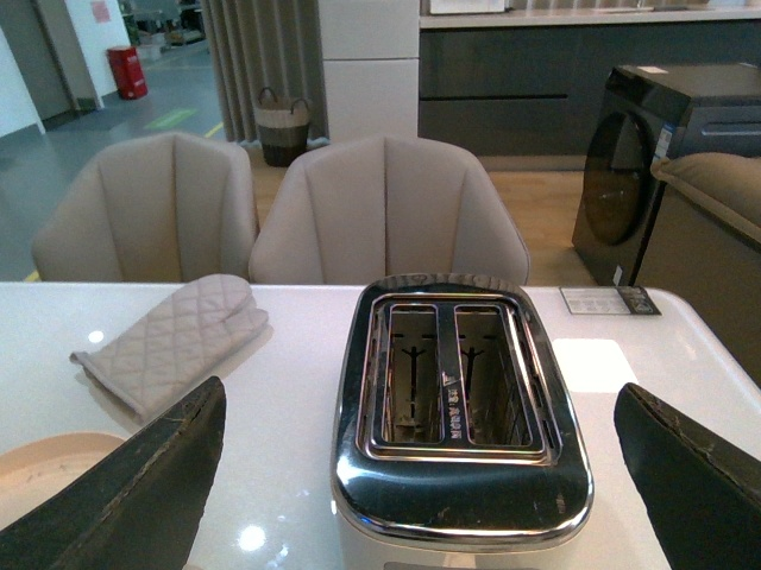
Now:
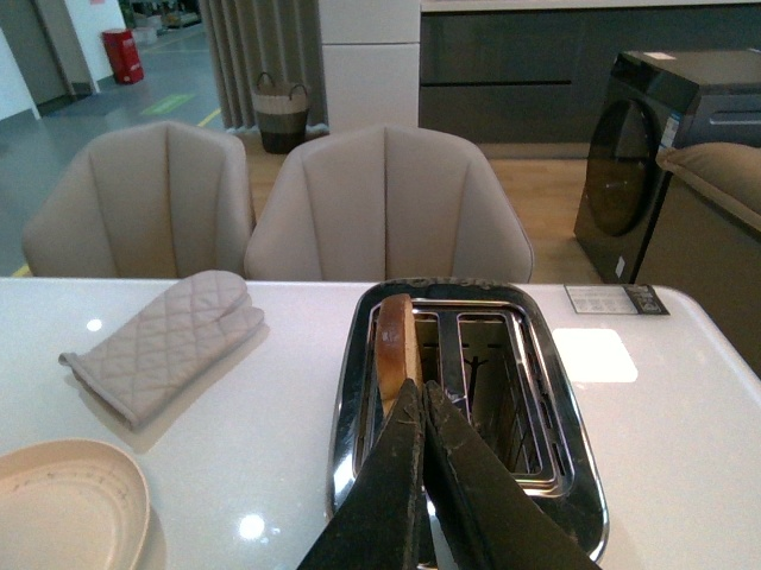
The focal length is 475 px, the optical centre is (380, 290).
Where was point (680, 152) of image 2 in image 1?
[674, 162]
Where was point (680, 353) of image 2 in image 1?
[672, 351]
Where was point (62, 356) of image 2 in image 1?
[73, 355]
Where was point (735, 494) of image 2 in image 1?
hidden
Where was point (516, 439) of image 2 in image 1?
[510, 422]
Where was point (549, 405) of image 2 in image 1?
[540, 386]
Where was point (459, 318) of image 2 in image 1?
[456, 310]
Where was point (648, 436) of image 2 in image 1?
hidden
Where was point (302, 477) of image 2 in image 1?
[306, 468]
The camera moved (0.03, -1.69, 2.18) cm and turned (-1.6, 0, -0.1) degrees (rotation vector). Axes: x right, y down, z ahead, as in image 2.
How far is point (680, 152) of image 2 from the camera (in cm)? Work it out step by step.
Same point in image 1: (674, 162)
Lens distortion: small
Without the rotation = (674, 162) rotated by (1.6, 0, 0.1) degrees = (677, 148)
Shift in y = 148 − 152 = -4 px, too small to triangulate
Depth ≈ 143.0 cm
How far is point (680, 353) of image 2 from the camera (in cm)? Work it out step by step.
Same point in image 1: (672, 351)
Lens distortion: small
Without the rotation = (672, 351) rotated by (1.6, 0, 0.1) degrees = (671, 338)
Shift in y = 338 − 353 = -15 px
Pixels from centre = 338 − 290 = 48 px
Depth = (focal length × move down − pixels from centre × move ahead) ÷ shift = (475 × (-1.69) − 48 × 2.18) ÷ (-15) = (-802.75 − 104.64) ÷ (-15) = -907.39 ÷ (-15) = 60.5 cm
